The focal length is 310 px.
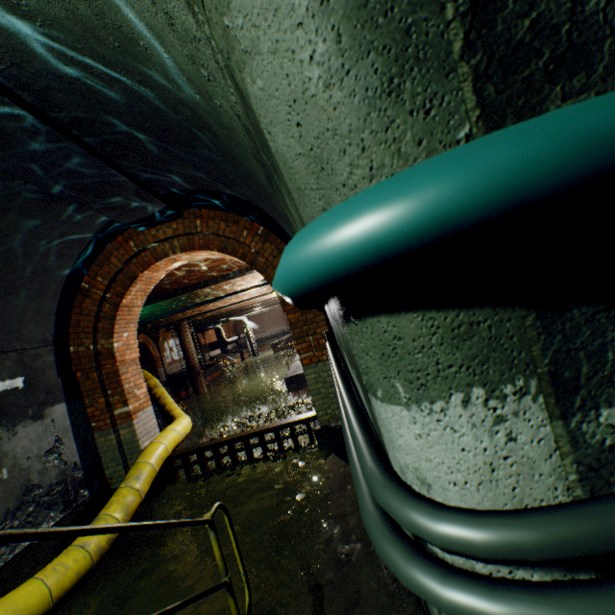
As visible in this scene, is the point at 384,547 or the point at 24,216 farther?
the point at 24,216

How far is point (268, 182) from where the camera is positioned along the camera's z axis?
176 cm

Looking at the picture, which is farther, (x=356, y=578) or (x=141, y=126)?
(x=141, y=126)

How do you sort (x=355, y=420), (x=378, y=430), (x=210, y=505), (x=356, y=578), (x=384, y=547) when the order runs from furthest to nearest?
1. (x=210, y=505)
2. (x=356, y=578)
3. (x=355, y=420)
4. (x=378, y=430)
5. (x=384, y=547)

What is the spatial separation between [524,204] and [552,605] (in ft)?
1.72

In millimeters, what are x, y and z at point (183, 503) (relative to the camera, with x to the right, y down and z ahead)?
(-2058, 3234, 5086)

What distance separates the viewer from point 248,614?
259cm

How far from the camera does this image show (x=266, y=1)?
1.63ft

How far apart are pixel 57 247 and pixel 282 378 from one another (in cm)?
3487

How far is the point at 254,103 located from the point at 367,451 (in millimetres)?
851

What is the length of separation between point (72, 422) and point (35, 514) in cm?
132

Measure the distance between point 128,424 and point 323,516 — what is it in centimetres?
392

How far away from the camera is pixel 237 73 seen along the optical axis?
27.1 inches

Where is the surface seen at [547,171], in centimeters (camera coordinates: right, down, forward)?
(25, -14, 31)

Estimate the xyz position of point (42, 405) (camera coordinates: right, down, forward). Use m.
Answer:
(-4.03, 1.50, 4.68)

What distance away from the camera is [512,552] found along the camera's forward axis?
1.41 feet

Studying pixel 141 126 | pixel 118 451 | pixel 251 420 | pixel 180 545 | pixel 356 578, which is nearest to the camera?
pixel 356 578

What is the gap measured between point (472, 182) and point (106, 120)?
3520mm

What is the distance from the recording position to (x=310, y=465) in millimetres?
4977

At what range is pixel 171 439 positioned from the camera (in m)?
5.76

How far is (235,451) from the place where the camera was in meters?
5.73

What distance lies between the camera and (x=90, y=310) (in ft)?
17.7
